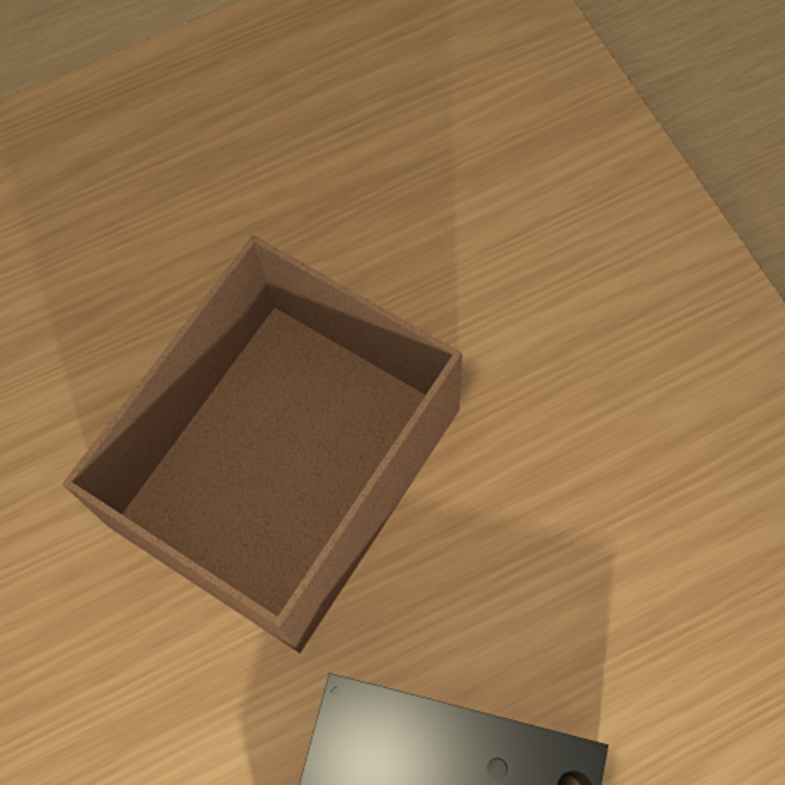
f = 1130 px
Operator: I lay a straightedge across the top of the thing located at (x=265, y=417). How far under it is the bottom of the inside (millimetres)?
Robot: 114
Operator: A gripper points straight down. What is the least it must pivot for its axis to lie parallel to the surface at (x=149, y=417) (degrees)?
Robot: 0
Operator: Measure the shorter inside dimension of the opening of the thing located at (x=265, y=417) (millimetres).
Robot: 176
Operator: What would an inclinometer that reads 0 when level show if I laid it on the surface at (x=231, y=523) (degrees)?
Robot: 0
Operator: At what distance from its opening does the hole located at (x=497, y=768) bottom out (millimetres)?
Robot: 10
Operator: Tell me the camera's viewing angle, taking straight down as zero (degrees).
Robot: 21
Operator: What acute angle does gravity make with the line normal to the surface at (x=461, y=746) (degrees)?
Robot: 0
